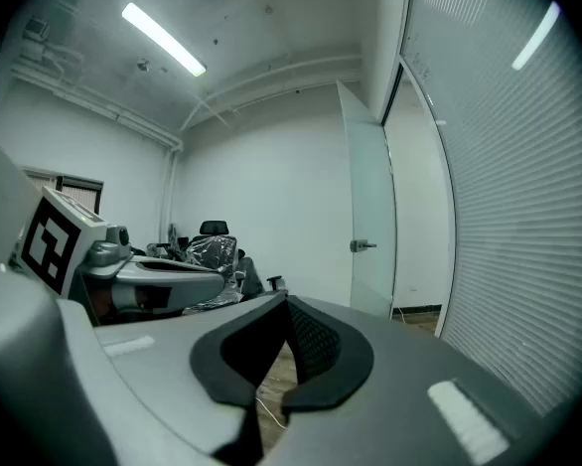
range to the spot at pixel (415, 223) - 1.39 m
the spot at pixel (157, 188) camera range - 1.97 m
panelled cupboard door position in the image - not in this picture
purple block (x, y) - no purple block visible
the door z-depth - 0.91 m
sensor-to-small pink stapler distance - not visible
